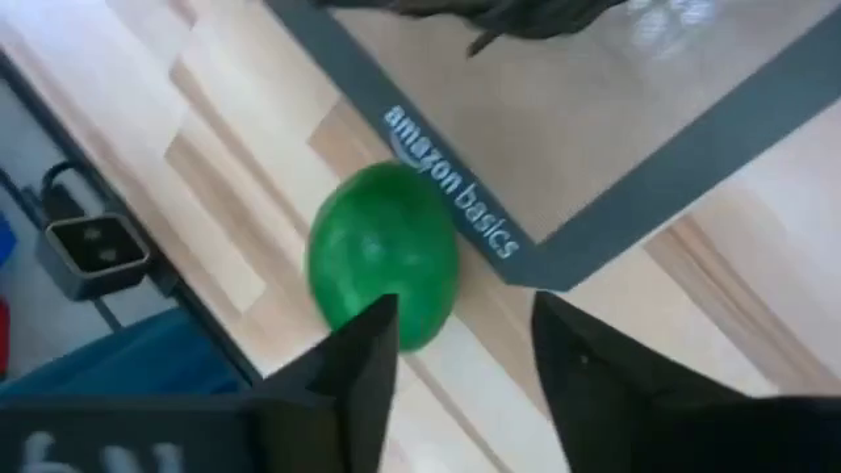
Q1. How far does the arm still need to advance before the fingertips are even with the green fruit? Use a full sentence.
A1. Moving straight along its axis, the tool tip reaches the level of the green fruit after 6.2 cm.

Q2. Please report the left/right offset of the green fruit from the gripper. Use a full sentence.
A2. Measured sideways from the fingers, the position of the green fruit is 2.8 cm to the left.

